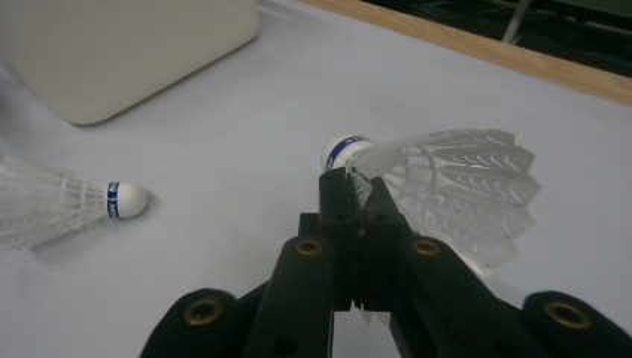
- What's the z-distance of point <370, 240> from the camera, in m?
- approximately 0.078 m
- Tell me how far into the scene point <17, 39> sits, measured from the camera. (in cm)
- approximately 22.8 cm
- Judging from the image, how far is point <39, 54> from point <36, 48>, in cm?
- approximately 0.5 cm
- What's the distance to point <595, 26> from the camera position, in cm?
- approximately 163.8 cm
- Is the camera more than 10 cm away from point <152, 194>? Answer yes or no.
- yes
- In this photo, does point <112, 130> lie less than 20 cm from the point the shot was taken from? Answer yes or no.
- no
